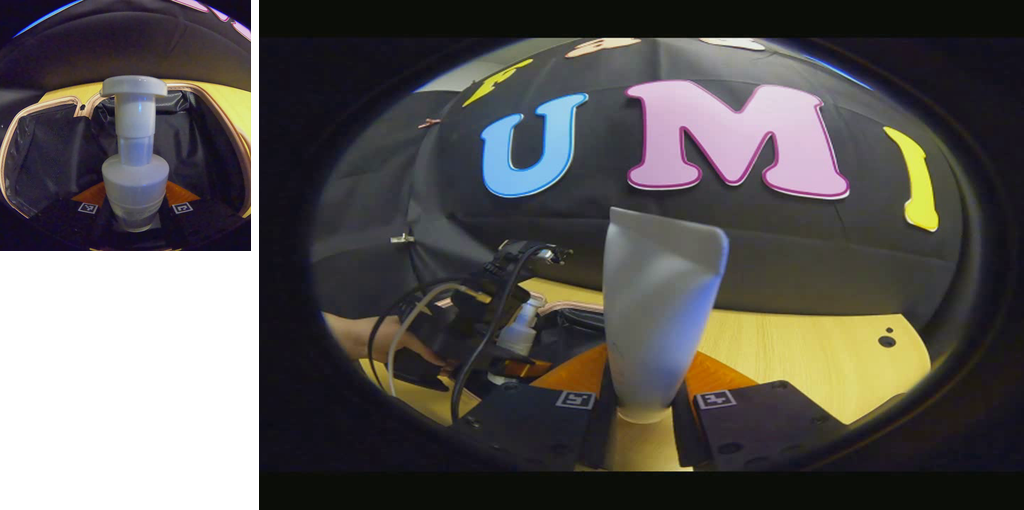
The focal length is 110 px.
Question: Please identify which of the white pump bottle at <135, 163> and the spot at <161, 154> is nearest the camera.
Answer: white pump bottle at <135, 163>

Question: Distance between the white pump bottle at <135, 163> and the spot at <200, 95> please
Report lengths in mm. Digits only.
Answer: 196

Question: Find the depth of the spot at <200, 95>. Report lengths in mm. Digits only.
Answer: 175

Question: How much is the distance from the spot at <131, 169> to the spot at <82, 113>? Report lengths in mm. Digits only.
Answer: 135

Question: What distance separates the spot at <206, 78> from the camera? Report lengths in mm. Digits only.
Answer: 277

Question: Let me check the distance from the spot at <170, 93> to the spot at <161, 154>. Report lengths in mm. Digits only.
Answer: 126

